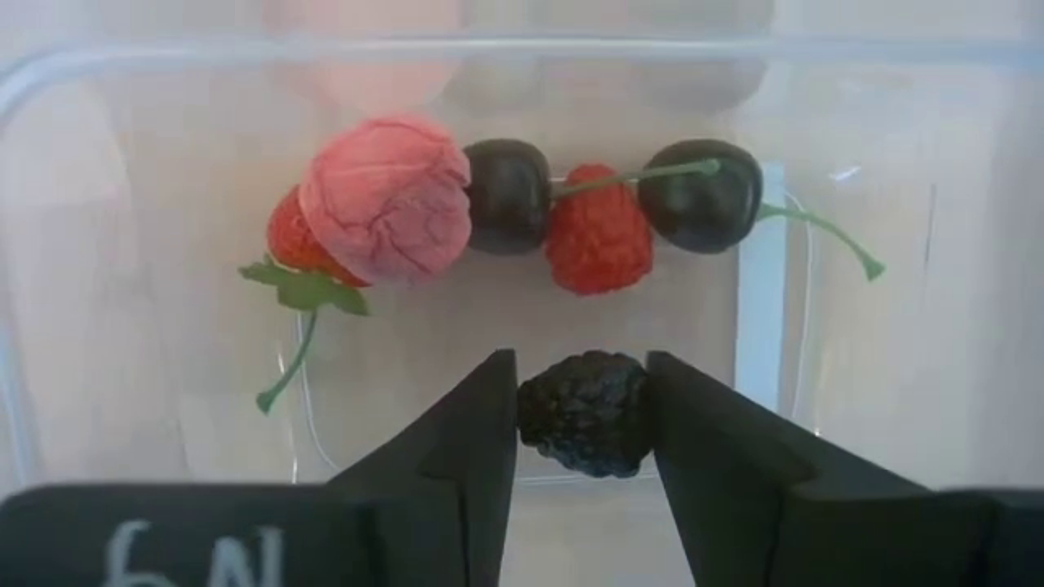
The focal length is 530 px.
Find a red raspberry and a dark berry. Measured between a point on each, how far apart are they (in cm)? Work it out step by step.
Red raspberry: pixel (599, 230), depth ≈ 10.5 cm
Dark berry: pixel (586, 414), depth ≈ 9.7 cm
Offset across the image ≈ 3.5 cm
Depth offset = 10.5 - 9.7 = 0.8 cm
Straight-line distance = sqrt(offset across the image^2 + depth offset^2) = sqrt(3.5^2 + 0.8^2) = 3.6 cm
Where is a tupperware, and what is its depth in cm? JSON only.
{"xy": [149, 375], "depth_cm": 12.3}
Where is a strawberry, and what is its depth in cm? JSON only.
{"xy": [296, 245], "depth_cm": 9.9}
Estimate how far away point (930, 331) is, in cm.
13.7
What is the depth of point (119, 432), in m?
0.125
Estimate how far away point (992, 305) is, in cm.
13.7
